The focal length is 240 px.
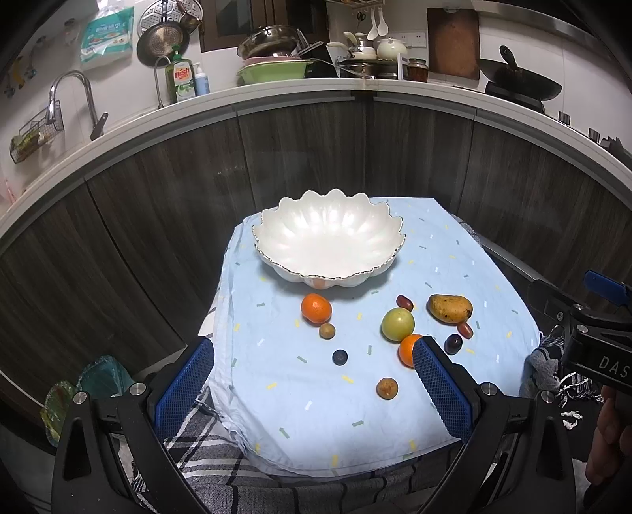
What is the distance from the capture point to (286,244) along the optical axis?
19.56 inches

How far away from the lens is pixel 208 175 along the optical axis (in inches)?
20.92

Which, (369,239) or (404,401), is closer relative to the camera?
(404,401)

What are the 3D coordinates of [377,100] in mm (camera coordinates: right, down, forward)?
(206, -539, 627)

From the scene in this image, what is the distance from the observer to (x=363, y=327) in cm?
35.3

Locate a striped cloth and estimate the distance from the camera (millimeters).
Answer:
[198, 447], 197 millimeters

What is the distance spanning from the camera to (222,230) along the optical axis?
2.096ft

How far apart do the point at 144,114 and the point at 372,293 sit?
39.75 inches

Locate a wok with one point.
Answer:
(521, 83)

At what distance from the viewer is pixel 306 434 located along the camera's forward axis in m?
0.241

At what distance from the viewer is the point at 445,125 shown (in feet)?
1.638

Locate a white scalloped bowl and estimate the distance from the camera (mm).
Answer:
(328, 241), 505 mm

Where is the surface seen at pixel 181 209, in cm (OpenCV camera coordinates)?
(-32.8, -14.8, 53.3)

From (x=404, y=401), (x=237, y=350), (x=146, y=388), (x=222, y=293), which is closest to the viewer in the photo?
(x=146, y=388)

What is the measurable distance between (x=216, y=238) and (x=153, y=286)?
9.14 inches

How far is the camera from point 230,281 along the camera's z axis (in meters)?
0.429

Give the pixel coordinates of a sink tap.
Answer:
(90, 99)

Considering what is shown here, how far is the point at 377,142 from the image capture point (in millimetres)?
727

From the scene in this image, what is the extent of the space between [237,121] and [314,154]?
0.265 meters

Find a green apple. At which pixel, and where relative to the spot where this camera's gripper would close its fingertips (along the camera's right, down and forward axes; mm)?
(397, 324), offset (114, 41, 180)

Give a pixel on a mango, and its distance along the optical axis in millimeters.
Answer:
(450, 307), 324 millimeters

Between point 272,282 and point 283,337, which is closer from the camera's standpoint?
point 283,337

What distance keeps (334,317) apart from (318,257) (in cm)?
14.0
